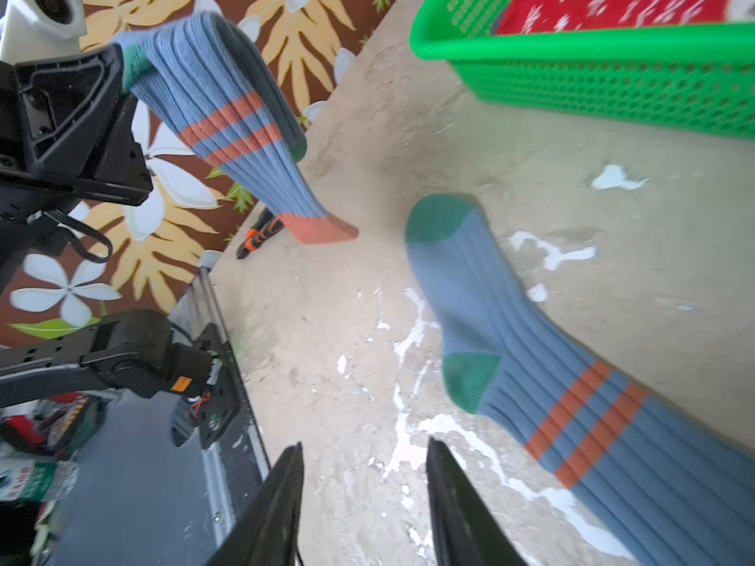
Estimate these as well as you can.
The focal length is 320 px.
Query: To blur out the part of the green basket located at (714, 79) for privacy, which half of the image can stay sharp, right or left?
Result: Left
Query: From the middle of the image, which direction, left or right, should a sideways sweep go so that it meets the green basket located at (714, 79) on its way to the border?
Result: Right
Query: From the camera's view, which way should the gripper move to reach the sock located at (185, 75): right or left?
Result: Left
